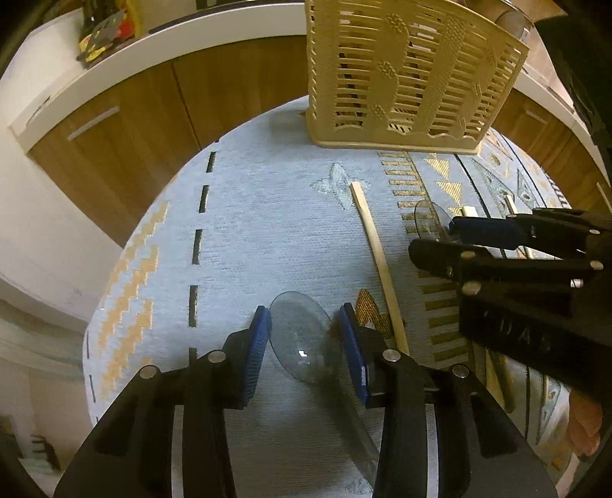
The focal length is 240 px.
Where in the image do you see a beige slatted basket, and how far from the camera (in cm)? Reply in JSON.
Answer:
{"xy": [409, 77], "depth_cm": 12.0}

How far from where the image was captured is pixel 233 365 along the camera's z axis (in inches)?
2.91

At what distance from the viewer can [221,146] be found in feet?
0.628

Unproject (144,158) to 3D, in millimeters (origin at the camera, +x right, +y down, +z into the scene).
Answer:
(-308, -181, 345)

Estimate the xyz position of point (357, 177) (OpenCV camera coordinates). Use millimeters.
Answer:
(40, -59, 171)

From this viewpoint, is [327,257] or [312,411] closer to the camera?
[312,411]

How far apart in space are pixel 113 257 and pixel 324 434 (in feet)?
2.431

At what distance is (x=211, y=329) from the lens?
0.417ft

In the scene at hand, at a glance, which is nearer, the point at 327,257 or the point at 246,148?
the point at 327,257

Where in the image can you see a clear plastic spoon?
(302,337)

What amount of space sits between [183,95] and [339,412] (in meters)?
0.423

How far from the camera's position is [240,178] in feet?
0.568

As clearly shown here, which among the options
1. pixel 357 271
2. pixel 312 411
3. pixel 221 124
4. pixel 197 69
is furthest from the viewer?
pixel 221 124

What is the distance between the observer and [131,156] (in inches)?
12.96

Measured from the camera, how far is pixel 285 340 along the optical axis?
4.75 inches

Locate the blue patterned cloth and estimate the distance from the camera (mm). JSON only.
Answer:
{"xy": [268, 230], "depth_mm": 153}

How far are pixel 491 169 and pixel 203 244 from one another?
0.927 ft

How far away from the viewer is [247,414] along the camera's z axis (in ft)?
0.350

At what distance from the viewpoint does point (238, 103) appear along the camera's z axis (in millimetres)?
308

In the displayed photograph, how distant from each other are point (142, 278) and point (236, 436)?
4.85 inches
